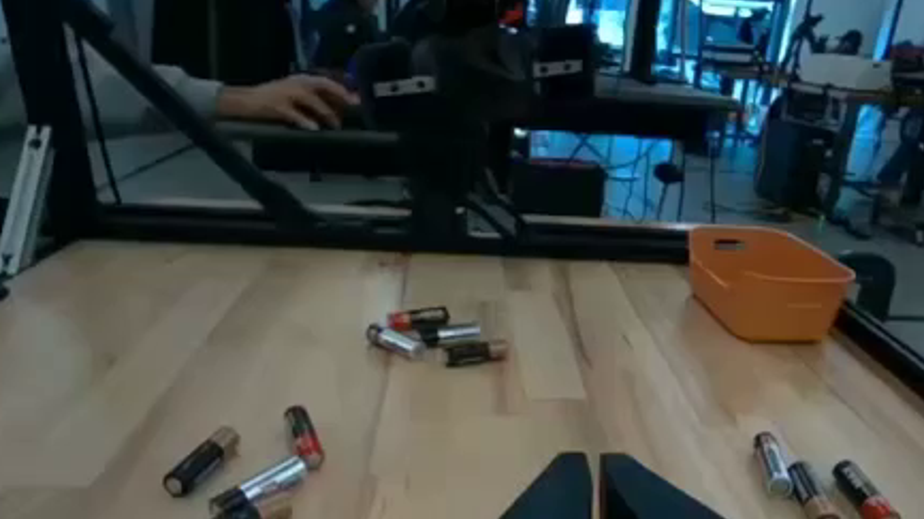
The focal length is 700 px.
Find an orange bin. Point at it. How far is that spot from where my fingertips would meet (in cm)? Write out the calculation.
Where the fingertips would meet: at (587, 483), depth ≈ 10.9 cm
Orange bin: at (767, 282), depth ≈ 54.7 cm
Forward = object depth − fingertip depth = 54.7 − 10.9 = 43.8 cm
Right of the fingertips ≈ 18.5 cm
Down from the fingertips ≈ -8.3 cm
Straight-line distance = √(forward² + right² + down²) = √(43.8² + 18.5² + (-8.3)²) = 48.3 cm
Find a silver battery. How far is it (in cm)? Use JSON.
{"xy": [383, 338], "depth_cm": 50.7}
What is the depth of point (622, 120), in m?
1.051
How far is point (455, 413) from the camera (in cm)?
43.8
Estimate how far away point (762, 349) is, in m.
0.565
